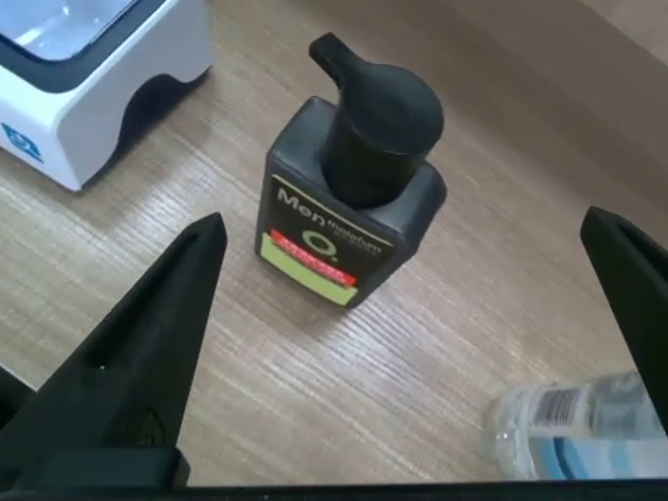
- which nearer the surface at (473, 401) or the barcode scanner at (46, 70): the barcode scanner at (46, 70)
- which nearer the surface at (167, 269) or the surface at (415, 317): the surface at (167, 269)
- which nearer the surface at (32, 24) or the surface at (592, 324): the surface at (32, 24)
